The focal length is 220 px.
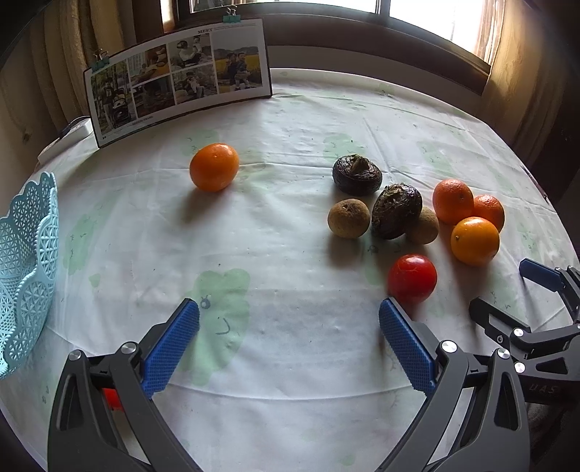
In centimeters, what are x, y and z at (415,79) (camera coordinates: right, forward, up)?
(43.1, 51.9, 53.7)

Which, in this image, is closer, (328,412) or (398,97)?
(328,412)

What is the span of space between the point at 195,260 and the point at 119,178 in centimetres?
15.8

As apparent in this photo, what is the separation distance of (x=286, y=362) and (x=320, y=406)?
0.031m

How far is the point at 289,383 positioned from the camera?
9.5 centimetres

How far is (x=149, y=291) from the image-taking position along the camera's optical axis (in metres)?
0.119

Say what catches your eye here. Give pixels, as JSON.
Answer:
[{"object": "small red fruit", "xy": [110, 397]}, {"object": "blue lattice basket", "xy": [25, 275]}]

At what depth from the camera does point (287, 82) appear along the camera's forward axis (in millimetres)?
336

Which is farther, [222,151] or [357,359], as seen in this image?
[222,151]

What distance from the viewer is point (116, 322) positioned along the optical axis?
0.105 meters

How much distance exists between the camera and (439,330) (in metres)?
0.107

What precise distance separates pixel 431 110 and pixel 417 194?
38.1 centimetres

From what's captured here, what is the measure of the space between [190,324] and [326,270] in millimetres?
83

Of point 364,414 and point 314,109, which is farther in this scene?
point 314,109

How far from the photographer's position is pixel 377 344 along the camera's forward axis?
10.6cm

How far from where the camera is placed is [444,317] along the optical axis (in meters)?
0.112

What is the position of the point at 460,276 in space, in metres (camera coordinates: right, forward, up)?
(0.128, 0.128, -0.028)

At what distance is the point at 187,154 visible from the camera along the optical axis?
8.05 inches
